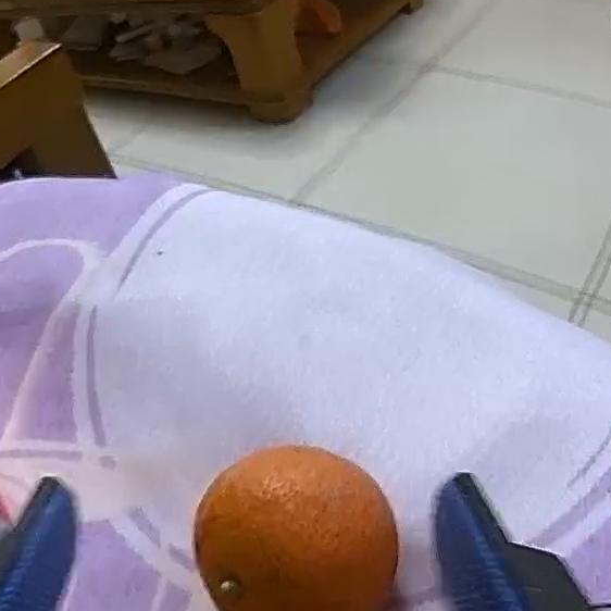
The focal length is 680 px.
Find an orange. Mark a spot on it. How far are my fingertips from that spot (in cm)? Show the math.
Where the fingertips would meet: at (254, 516), depth ≈ 12.9 cm
Orange: at (297, 547), depth ≈ 10.5 cm
Ahead = object depth - fingertip depth = 10.5 - 12.9 = -2.4 cm
Right of the fingertips ≈ 0.7 cm
Down from the fingertips ≈ -0.2 cm
Total distance = √(ahead² + right² + down²) = √((-2.4)² + 0.7² + (-0.2)²) = 2.5 cm
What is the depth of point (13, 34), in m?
2.213
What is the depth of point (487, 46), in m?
1.642
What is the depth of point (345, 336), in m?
0.157
